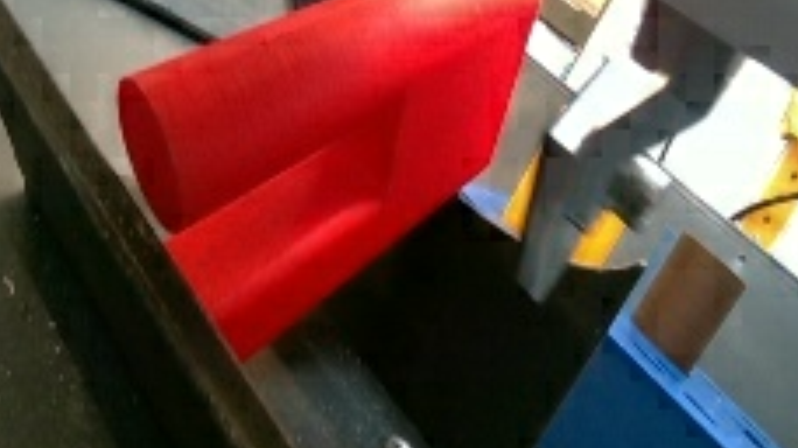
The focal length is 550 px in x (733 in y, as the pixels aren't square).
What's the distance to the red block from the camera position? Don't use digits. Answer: Nine centimetres.
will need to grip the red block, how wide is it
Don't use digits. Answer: Five centimetres.
